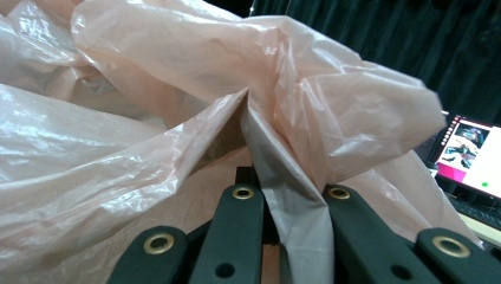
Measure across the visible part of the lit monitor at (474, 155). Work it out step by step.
Real size ≈ 32.7 cm
Edges: (466, 184), (484, 124)
Apparent size = √((484 − 466)² + (184 − 124)²) = 63 px
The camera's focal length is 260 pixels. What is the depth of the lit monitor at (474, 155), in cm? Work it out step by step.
Depth = focal length × real size ÷ apparent size = 260 × 32.7 ÷ 63 = 135.0 cm
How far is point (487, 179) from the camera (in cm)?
131.3
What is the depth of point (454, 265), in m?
0.051
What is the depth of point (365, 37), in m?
1.881
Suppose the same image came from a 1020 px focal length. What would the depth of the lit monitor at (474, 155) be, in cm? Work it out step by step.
Depth = focal length × real size ÷ apparent size = 1020 × 32.7 ÷ 63 = 529.4 cm
